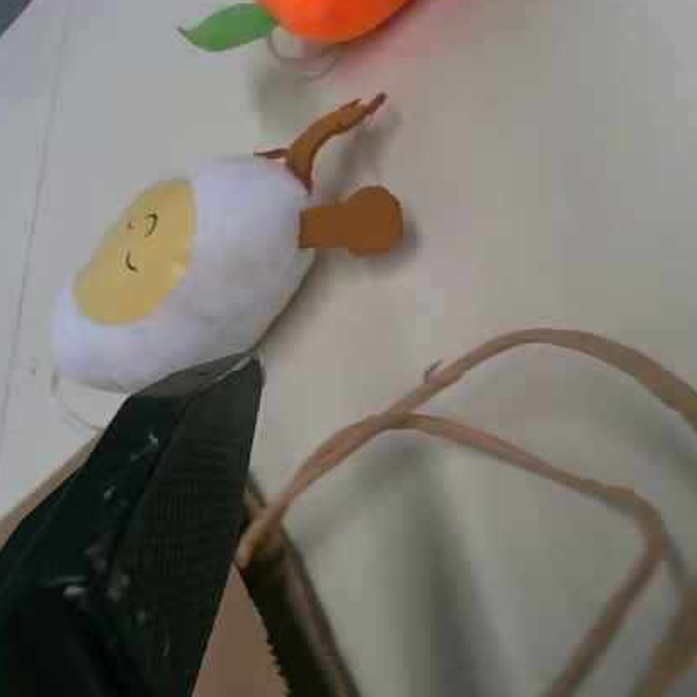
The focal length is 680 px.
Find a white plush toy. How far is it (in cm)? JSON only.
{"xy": [208, 255], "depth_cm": 17.7}
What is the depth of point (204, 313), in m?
0.18
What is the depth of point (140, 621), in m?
0.06
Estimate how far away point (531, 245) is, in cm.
16.2
